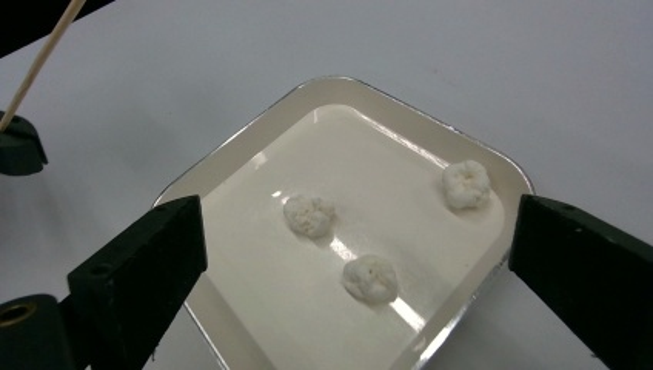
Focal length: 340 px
Would pulling the fluffy white cotton wad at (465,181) to the left bring it closer to the centre of the photo?
yes
To find the fluffy white cotton wad in a copy of this photo flipped top-to-bottom, should you look on the left or right?
right
